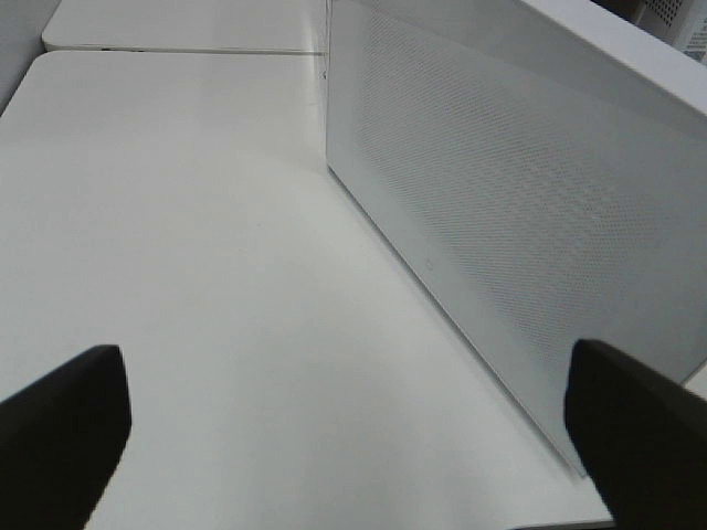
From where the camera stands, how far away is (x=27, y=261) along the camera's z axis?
45.8cm

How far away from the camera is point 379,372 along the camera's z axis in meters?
0.401

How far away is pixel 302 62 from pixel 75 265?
1.226ft

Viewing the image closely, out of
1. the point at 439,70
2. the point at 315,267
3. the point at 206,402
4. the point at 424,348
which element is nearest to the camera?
the point at 439,70

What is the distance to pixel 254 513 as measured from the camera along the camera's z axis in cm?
33.3

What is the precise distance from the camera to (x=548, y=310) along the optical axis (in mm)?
326

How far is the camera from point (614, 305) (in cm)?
27.9

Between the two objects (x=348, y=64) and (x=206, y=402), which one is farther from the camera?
(x=348, y=64)

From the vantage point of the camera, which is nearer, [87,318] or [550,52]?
[550,52]

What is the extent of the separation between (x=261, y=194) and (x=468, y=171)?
23.7 centimetres

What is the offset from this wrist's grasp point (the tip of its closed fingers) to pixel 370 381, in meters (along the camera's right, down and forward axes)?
(0.014, 0.070, 0.275)

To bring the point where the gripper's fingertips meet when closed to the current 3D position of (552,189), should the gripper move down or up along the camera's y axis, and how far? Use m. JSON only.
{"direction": "up", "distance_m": 0.059}

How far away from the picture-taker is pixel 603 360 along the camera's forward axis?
107 millimetres

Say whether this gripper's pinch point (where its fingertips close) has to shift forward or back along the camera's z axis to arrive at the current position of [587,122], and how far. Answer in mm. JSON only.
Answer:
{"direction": "forward", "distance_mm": 137}

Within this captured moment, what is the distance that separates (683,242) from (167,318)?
0.347 meters

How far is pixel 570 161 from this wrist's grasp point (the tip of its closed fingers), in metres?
0.202

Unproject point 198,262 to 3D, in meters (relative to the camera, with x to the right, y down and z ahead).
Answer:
(-0.130, 0.018, 0.464)

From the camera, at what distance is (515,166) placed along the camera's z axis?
30.9 centimetres

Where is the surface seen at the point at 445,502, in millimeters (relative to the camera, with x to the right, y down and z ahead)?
(59, 163, 342)

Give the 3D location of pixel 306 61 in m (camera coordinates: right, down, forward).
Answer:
(-0.056, -0.226, 0.687)

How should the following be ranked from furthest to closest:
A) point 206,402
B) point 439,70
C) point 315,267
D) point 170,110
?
point 170,110
point 315,267
point 206,402
point 439,70

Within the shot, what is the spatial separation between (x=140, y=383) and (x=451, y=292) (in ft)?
0.775

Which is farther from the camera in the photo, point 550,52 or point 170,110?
point 170,110

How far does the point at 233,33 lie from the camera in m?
0.726

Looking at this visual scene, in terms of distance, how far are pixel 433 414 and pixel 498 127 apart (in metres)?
0.200

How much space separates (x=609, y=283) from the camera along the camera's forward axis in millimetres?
278

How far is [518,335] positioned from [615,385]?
268 millimetres
